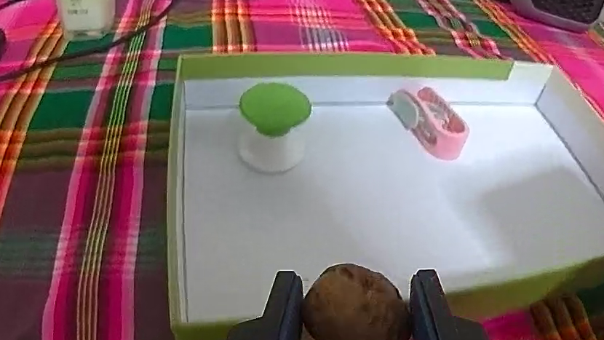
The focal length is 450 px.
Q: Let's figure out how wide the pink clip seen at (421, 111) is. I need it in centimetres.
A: 2.6 centimetres
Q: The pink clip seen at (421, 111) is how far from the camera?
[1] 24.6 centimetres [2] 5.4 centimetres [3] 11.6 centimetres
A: [1]
